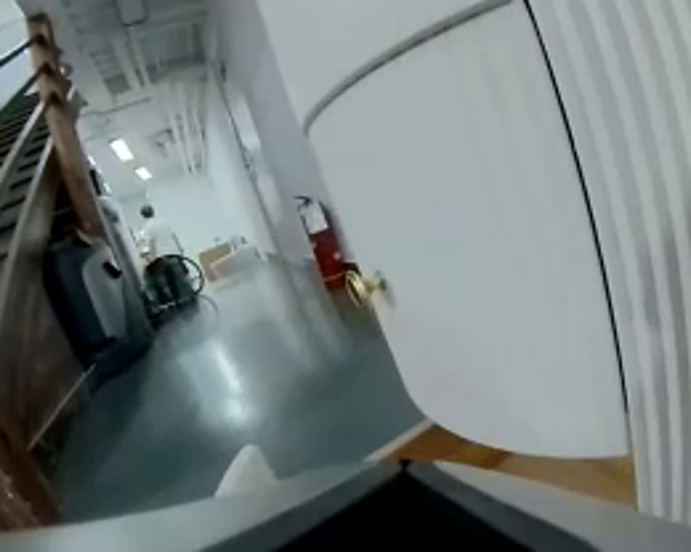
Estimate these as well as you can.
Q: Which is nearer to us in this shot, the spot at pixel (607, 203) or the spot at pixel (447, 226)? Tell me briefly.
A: I'd say the spot at pixel (607, 203).
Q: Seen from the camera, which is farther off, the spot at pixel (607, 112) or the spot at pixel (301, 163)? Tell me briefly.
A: The spot at pixel (301, 163) is more distant.
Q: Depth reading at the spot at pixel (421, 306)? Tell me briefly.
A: It's 8.9 in away.
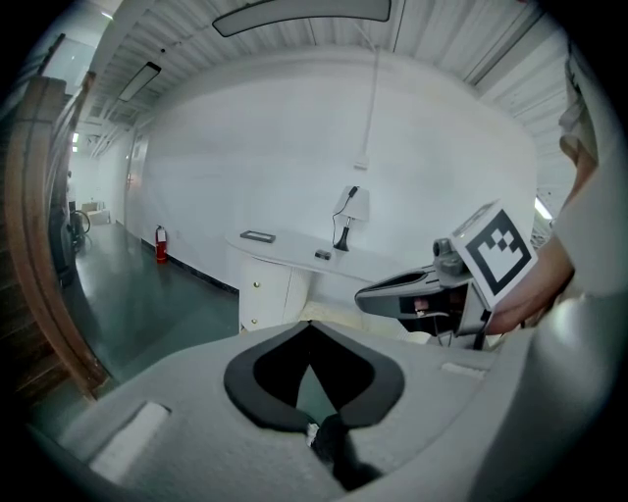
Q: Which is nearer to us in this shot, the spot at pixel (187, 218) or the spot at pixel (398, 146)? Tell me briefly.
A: I'd say the spot at pixel (398, 146).
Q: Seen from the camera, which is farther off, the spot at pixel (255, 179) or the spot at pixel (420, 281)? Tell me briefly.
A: The spot at pixel (255, 179) is more distant.
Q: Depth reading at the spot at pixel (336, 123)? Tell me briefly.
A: It's 34.1 in away.
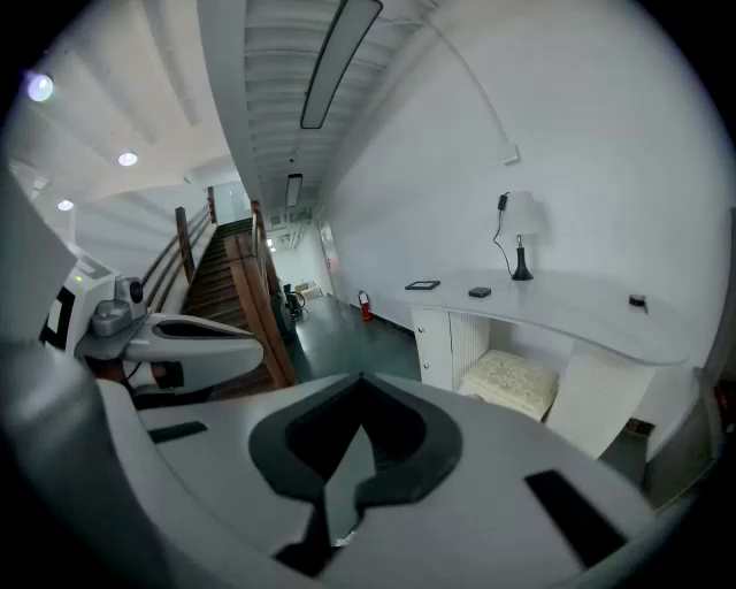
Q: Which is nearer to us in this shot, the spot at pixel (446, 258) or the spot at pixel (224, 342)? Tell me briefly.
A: I'd say the spot at pixel (224, 342).
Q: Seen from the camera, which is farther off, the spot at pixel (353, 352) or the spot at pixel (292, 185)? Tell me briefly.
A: The spot at pixel (292, 185) is more distant.
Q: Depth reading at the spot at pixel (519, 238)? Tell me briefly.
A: It's 23.3 in away.
